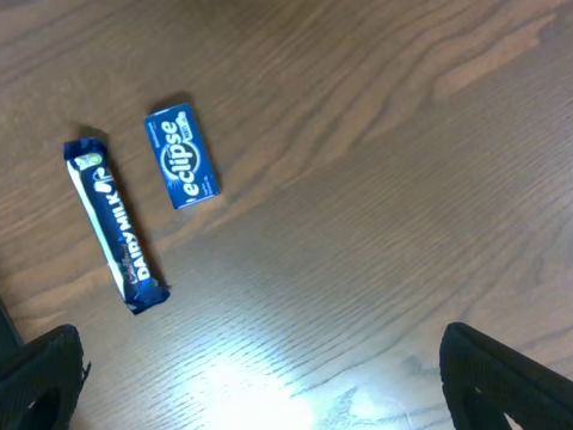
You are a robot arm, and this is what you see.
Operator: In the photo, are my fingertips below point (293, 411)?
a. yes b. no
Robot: b
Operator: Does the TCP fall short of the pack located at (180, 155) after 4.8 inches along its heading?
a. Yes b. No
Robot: a
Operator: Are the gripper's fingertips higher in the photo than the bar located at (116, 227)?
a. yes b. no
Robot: b
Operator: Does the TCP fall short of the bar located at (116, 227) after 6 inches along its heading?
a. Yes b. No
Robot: a
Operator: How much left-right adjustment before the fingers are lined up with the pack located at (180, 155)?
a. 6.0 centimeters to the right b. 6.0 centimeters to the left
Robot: b
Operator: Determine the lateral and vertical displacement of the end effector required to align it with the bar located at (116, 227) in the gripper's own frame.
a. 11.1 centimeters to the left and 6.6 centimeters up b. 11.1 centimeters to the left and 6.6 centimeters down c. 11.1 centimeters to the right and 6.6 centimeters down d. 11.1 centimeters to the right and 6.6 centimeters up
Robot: b
